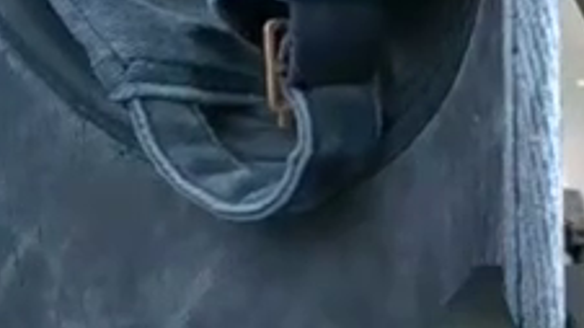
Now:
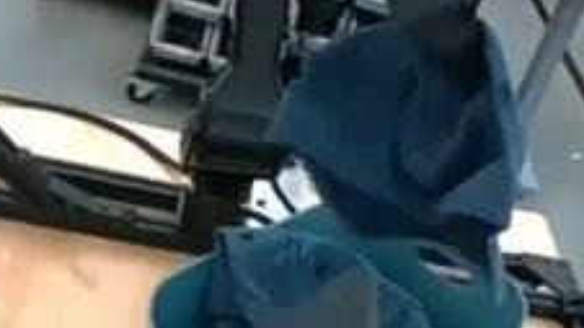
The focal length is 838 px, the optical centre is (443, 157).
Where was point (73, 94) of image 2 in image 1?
hidden
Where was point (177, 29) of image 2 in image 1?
out of view
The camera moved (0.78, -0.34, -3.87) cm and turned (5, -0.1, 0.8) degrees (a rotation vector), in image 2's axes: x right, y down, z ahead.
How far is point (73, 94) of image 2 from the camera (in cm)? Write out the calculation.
Match in image 1: hidden, so can't triangulate
Estimated depth: about 223.6 cm
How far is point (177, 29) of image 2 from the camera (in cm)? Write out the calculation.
Match in image 1: out of view, so can't triangulate
Estimated depth: about 245.6 cm
